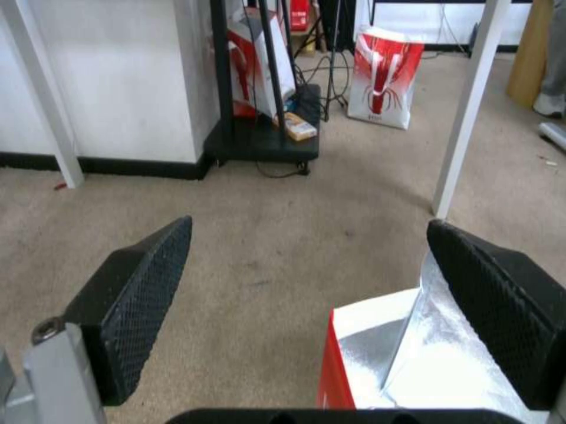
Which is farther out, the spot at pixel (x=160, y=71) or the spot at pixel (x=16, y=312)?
The spot at pixel (x=160, y=71) sits farther back.
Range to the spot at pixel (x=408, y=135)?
Close to 50.8 in.
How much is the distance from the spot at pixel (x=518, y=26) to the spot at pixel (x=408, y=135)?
Approximately 82.9 in.
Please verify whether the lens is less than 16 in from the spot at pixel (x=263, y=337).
no
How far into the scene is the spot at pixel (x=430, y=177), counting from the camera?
Depth: 40.8 in.
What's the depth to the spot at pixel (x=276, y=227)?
32.9 in, roughly.
